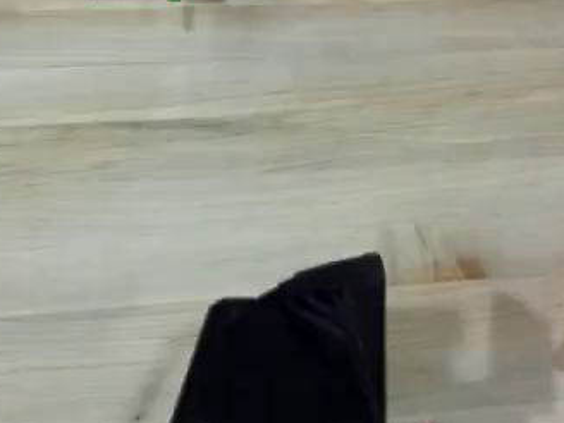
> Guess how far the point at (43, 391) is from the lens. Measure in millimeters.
447
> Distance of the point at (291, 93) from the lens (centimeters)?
48.7
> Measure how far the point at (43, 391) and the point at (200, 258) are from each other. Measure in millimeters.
133
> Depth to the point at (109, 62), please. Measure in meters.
0.503
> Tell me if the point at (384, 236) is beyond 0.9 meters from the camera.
No.
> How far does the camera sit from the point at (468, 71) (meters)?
0.482
